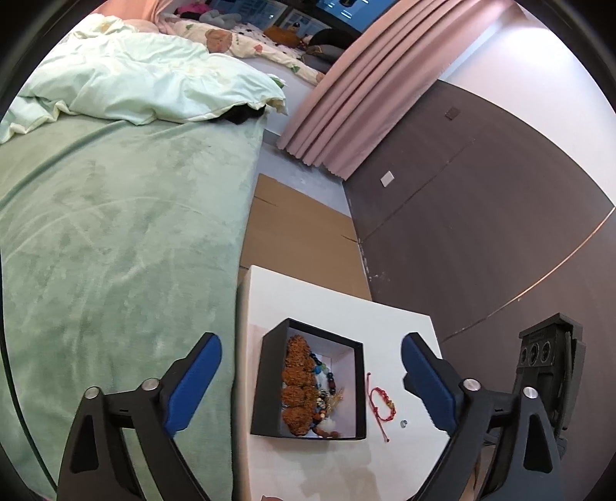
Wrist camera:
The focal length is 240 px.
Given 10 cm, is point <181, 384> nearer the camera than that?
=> Yes.
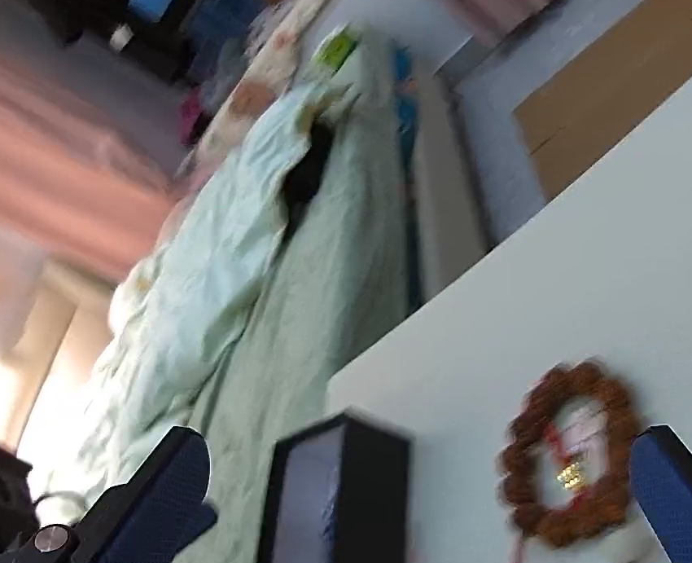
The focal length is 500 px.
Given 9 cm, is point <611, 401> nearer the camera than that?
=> No.
